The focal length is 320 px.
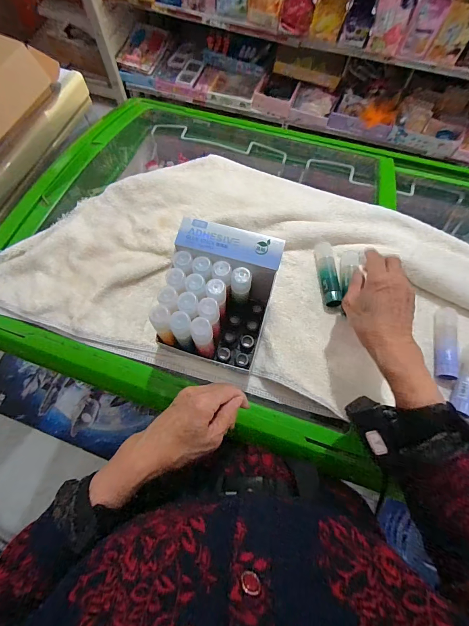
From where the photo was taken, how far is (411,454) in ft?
1.04

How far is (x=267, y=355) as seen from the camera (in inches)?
16.53

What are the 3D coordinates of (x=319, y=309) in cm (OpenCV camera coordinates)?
(11.8, -0.8, 45.5)

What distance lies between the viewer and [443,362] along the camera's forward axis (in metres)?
0.43

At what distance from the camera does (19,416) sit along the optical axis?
1268mm

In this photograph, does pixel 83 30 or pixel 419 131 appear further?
pixel 83 30

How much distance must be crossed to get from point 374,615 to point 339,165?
0.71m

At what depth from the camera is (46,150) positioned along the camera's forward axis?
666 millimetres

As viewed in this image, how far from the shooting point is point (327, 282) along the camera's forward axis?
1.480 ft

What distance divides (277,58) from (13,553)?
1.97 metres

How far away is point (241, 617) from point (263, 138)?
2.444 feet

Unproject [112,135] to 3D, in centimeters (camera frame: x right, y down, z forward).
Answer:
(-25.6, -37.2, 61.9)

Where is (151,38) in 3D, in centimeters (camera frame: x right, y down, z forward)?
(-45.7, -151.2, 160.8)

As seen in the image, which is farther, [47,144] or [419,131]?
[419,131]

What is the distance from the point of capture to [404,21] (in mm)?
1114

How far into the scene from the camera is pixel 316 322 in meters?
0.45

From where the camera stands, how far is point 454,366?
1.402 ft

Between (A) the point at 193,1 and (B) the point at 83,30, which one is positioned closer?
(A) the point at 193,1

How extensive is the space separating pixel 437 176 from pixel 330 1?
101.2 cm

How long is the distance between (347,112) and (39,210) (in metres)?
1.55

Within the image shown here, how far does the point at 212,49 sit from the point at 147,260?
174.5cm

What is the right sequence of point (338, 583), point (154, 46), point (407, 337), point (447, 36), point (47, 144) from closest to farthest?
point (338, 583)
point (407, 337)
point (47, 144)
point (447, 36)
point (154, 46)

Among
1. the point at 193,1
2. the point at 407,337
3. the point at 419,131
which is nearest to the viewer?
the point at 407,337
